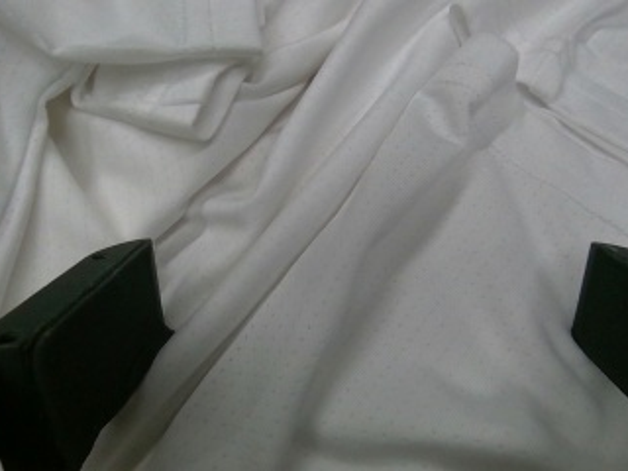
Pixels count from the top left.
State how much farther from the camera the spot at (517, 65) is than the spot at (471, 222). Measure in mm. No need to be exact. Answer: 28mm.
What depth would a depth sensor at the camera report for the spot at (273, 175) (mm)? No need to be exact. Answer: 109mm.
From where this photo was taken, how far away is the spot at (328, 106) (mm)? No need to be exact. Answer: 120mm.
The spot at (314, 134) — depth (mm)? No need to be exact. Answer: 117mm.
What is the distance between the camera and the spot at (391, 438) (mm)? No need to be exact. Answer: 90mm.
